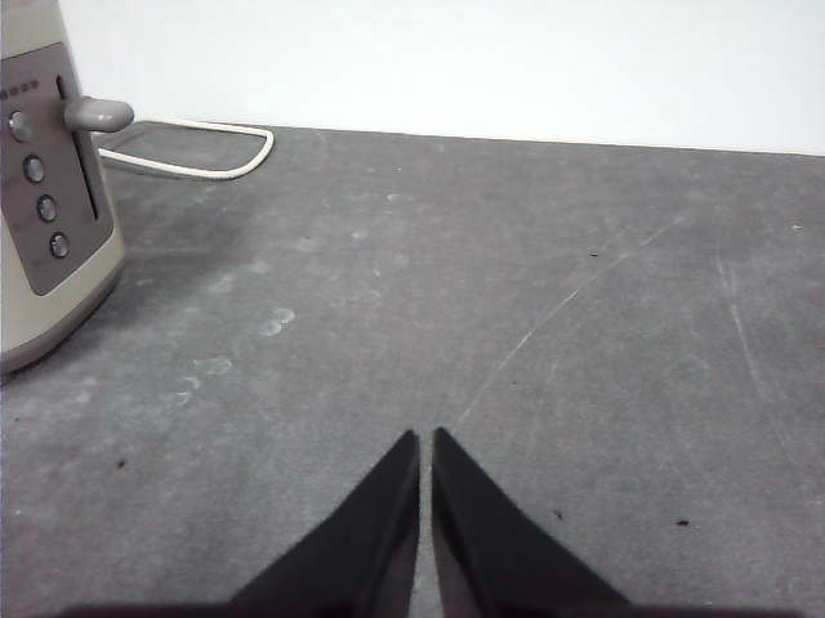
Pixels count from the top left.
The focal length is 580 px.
From the camera, how far is the lever at (96, 113) (centimetres)?
30.6
The lever at (96, 113): how wide (centimetres)?
1.8
